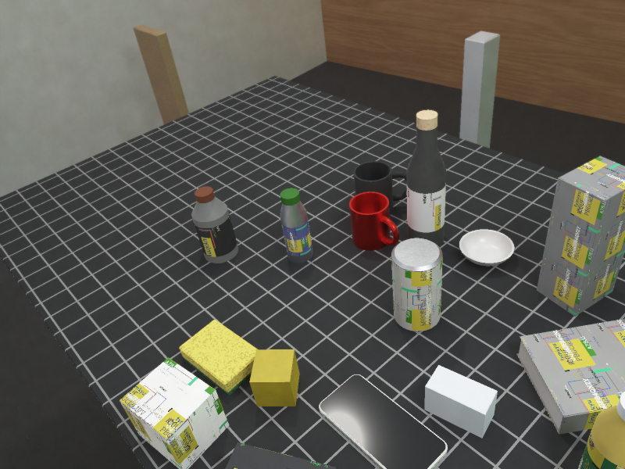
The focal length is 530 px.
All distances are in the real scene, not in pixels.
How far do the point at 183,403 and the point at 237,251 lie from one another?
364 millimetres

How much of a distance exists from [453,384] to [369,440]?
11.7 centimetres

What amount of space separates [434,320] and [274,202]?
434mm

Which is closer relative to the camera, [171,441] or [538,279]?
[171,441]

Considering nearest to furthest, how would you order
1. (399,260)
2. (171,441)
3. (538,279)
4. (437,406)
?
(171,441) < (437,406) < (399,260) < (538,279)

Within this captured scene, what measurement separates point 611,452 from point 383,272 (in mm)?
426

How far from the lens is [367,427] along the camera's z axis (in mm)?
636

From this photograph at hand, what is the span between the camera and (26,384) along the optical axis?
1884 millimetres

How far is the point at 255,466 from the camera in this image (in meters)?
0.560

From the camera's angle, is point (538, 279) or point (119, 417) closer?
point (119, 417)

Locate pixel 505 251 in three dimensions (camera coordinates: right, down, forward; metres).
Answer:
(0.305, 0.027, 0.847)

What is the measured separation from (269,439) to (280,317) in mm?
200

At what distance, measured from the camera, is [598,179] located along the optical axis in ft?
2.140

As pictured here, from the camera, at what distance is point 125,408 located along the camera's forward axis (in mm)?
633

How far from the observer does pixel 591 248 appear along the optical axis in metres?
0.666

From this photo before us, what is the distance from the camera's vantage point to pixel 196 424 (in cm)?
61.6

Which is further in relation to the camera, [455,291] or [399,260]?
[455,291]

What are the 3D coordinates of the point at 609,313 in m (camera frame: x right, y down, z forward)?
(0.410, 0.108, 0.737)

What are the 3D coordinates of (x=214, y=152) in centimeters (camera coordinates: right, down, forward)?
(-22.8, -19.0, 124.3)

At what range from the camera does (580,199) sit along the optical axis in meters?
0.650

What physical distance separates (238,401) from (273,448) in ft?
0.279

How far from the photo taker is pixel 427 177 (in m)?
0.797

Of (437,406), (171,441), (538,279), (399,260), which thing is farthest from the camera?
(538,279)
